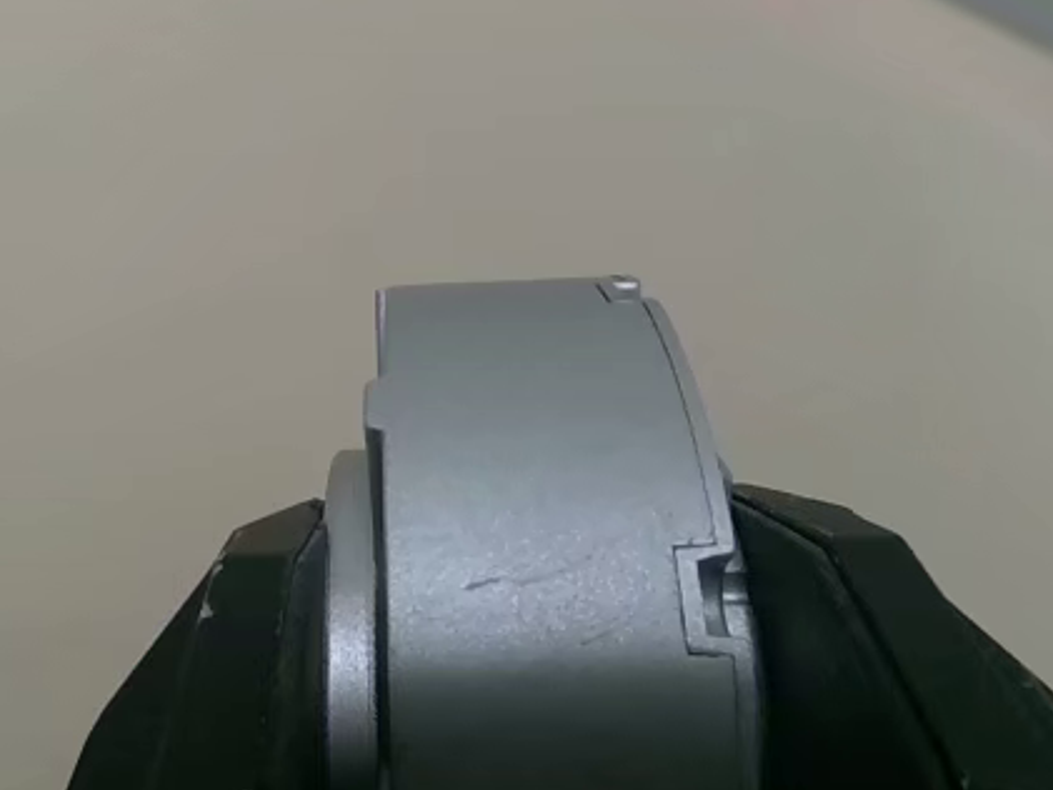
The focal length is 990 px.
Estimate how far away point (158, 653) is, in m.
0.071
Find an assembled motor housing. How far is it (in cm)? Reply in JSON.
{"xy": [541, 608], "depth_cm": 7.7}
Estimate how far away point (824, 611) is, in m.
0.071
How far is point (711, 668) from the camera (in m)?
0.074
